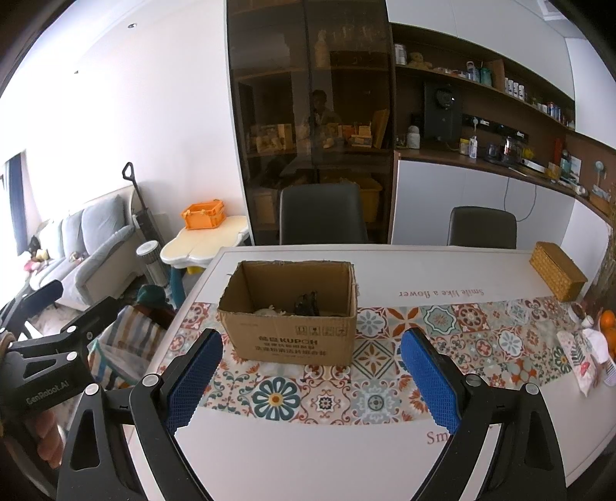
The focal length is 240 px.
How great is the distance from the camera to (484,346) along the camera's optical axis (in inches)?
16.56

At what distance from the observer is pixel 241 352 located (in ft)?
1.443

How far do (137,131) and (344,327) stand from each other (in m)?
2.191

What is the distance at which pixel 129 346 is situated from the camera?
462 millimetres

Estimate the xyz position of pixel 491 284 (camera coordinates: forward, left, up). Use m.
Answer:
(0.582, -0.557, -0.061)

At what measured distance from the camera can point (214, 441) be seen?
0.307 meters

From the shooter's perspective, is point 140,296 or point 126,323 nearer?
point 126,323

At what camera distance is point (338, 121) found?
3.957 feet

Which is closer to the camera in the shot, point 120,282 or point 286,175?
point 286,175

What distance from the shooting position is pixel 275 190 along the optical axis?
1.373 m

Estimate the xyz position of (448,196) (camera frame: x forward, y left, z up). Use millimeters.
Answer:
(1066, -721, 364)

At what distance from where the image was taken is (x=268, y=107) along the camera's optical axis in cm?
105.3

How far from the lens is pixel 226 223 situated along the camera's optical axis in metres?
1.641

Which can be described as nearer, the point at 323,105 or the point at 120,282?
the point at 323,105

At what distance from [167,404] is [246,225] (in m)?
1.606

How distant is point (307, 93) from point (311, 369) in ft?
4.024

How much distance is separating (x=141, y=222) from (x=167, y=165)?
500 millimetres
